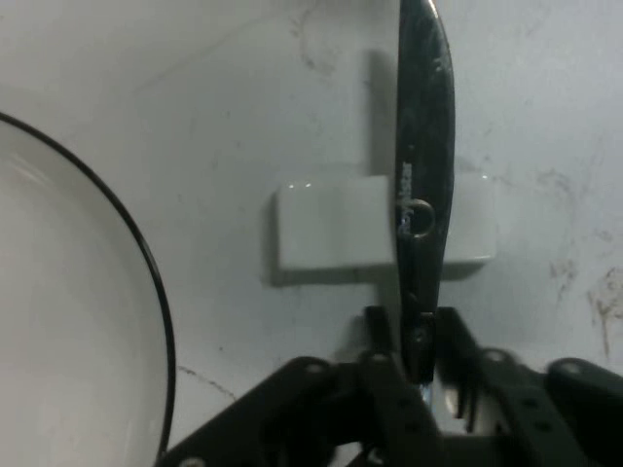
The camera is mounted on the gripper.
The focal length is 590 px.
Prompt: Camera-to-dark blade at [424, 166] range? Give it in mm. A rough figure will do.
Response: 193

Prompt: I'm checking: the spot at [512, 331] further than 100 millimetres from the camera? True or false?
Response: True.

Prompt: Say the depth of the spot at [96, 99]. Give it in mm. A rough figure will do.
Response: 226

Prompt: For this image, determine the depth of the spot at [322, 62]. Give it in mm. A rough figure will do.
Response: 224

